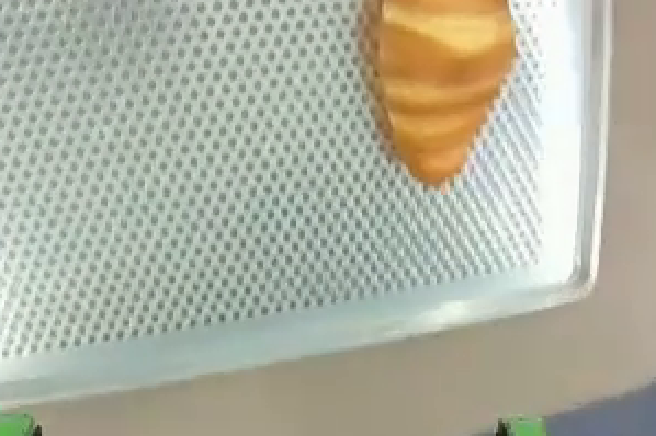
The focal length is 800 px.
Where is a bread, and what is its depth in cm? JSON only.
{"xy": [444, 40], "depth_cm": 36.0}
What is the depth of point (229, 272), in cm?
43.1
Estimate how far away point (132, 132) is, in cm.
39.5
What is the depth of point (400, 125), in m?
0.395
